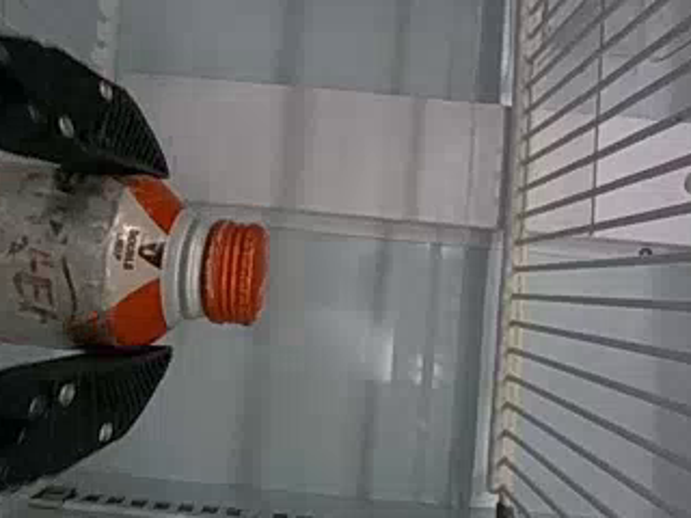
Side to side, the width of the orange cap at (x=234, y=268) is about 2.2 cm.
